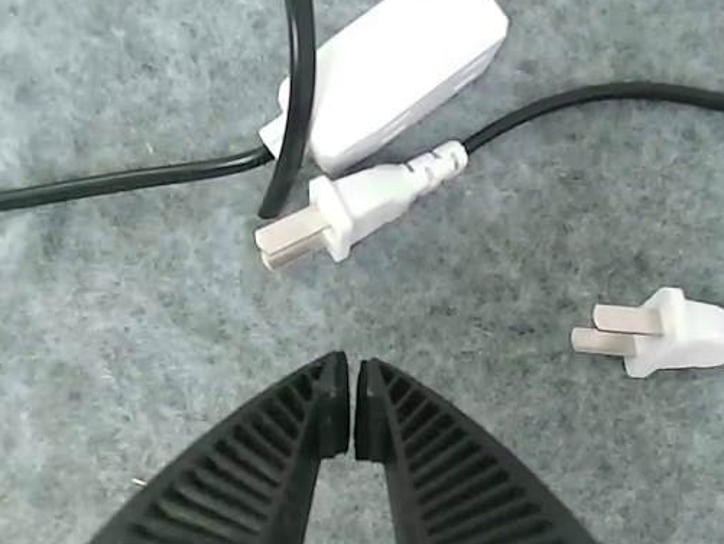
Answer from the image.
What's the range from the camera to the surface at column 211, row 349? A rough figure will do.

Its depth is about 16 cm.

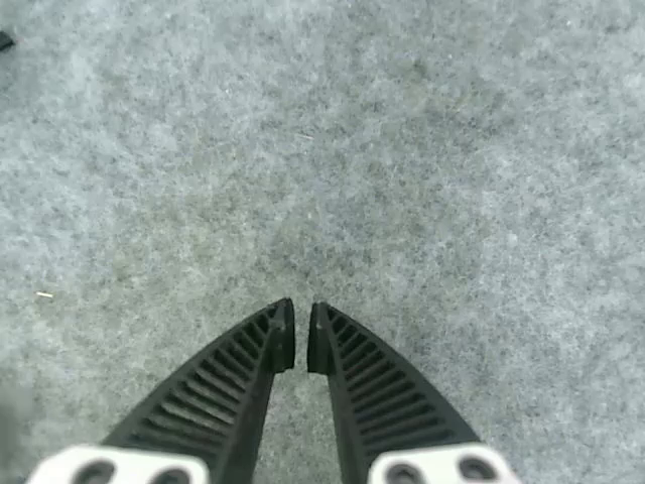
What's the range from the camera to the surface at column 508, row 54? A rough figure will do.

Its depth is about 14 cm.

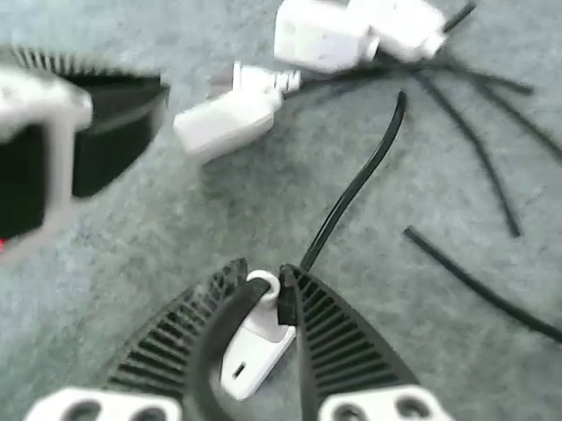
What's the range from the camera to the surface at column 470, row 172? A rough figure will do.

Its depth is about 20 cm.

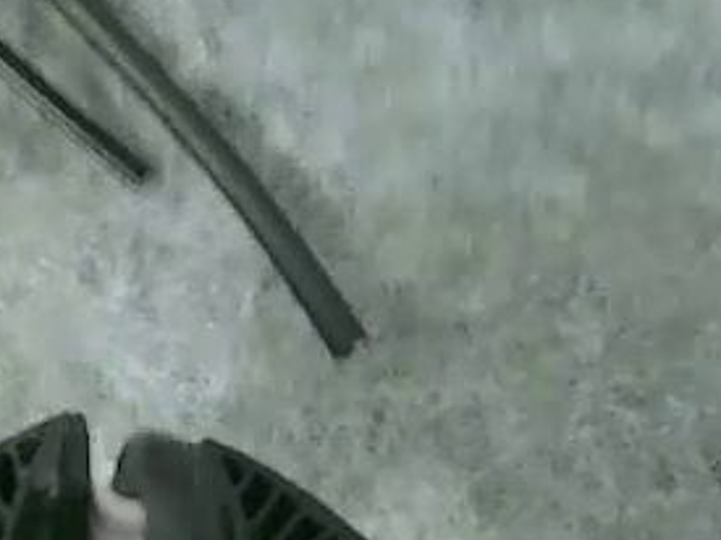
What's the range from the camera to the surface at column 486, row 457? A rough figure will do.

Its depth is about 16 cm.

